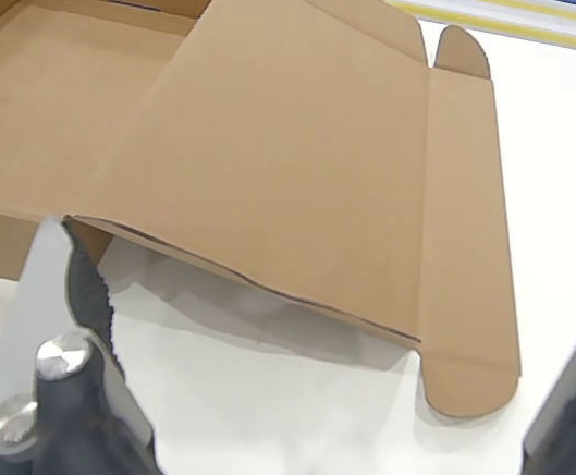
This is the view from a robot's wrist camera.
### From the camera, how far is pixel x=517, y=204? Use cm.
Roughly 38.8 centimetres from the viewpoint.

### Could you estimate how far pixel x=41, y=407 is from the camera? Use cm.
Close to 8.3 centimetres.

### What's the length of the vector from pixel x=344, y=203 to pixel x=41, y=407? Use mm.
Somewhere around 265 millimetres.

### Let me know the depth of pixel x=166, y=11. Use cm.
About 50.8 centimetres from the camera.

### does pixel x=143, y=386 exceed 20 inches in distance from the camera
Nope.

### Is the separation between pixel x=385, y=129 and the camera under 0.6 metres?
Yep.

